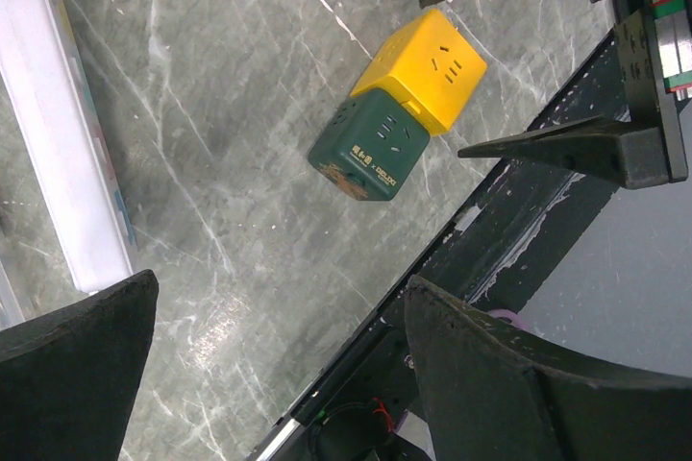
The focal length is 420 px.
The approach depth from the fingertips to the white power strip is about 11.5 cm.
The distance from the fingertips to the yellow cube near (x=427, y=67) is 19.5 cm.
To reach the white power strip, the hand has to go left.
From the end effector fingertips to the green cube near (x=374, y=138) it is 15.6 cm.
